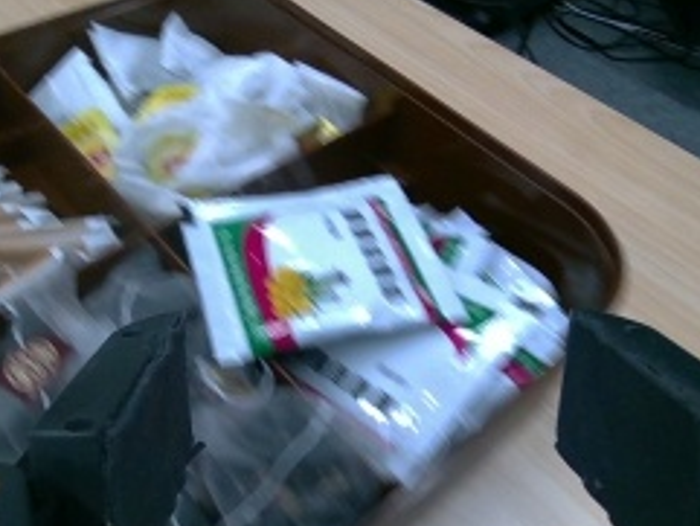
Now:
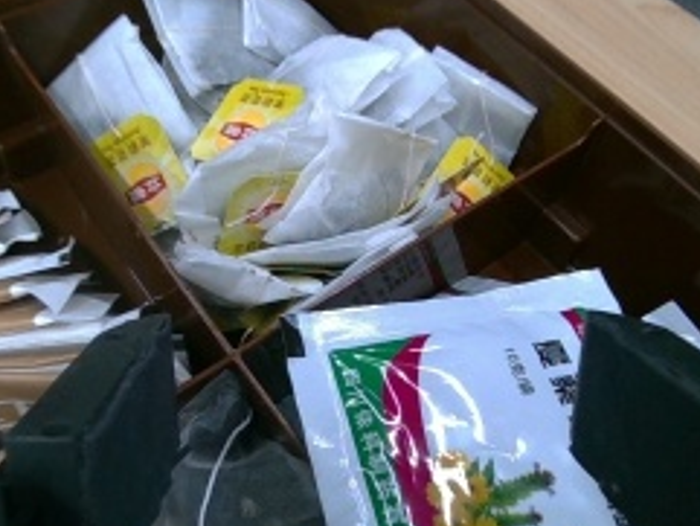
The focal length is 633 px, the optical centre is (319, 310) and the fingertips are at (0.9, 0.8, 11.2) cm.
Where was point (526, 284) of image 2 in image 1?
[341, 183]
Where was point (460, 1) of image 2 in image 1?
[319, 38]
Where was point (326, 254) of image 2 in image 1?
[214, 179]
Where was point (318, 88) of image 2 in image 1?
[211, 87]
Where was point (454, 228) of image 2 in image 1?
[306, 162]
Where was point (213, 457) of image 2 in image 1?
[136, 280]
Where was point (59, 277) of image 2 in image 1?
[35, 207]
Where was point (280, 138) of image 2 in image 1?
[182, 112]
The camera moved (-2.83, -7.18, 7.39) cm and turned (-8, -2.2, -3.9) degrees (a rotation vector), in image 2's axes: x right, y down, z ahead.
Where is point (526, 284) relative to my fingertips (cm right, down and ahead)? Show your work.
Match in image 1: (341, 183)
Lens distortion: small
With the camera's turn undone = (341, 183) rotated by (8, 2.2, 3.9) degrees = (379, 90)
Shift in y = 90 - 284 = -194 px
Pixels from centre = 90 - 310 = -220 px
Depth = (focal length · move down - pixels from centre · move ahead) / shift = (633 · (-7.18) - (-220) · 7.39) / (-194) = (-4544.94 - (-1625.8)) / (-194) = -2919.14 / (-194) = 15.0 cm
Right of the camera = (x - centre x) · depth / focal length = (526 - 319) · 15.0 / 633 = 4.9 cm
Down from the camera = (y - centre y) · depth / focal length = (284 - 310) · 15.0 / 633 = -0.6 cm
Offset = (right, down, depth) - fingertips = (4.9, -0.6, 15.0) - (0.9, 0.8, 11.2) = (4.0, -1.4, 3.8) cm
Would closing now pinch that exact spot? no
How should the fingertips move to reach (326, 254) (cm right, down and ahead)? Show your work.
Match in image 1: (214, 179)
Lens distortion: small
With the camera's turn undone = (214, 179) rotated by (8, 2.2, 3.9) degrees = (248, 78)
Shift in y = 78 - 254 = -176 px
Pixels from centre = 78 - 310 = -232 px
Depth = (focal length · move down - pixels from centre · move ahead) / shift = (633 · (-7.18) - (-232) · 7.39) / (-176) = (-4544.94 - (-1714.48)) / (-176) = -2830.46 / (-176) = 16.1 cm
Right of the camera = (x - centre x) · depth / focal length = (326 - 319) · 16.1 / 633 = 0.2 cm
Down from the camera = (y - centre y) · depth / focal length = (254 - 310) · 16.1 / 633 = -1.4 cm
Offset = (right, down, depth) - fingertips = (0.2, -1.4, 16.1) - (0.9, 0.8, 11.2) = (-0.7, -2.2, 4.9) cm
Would closing now pinch that exact spot? no
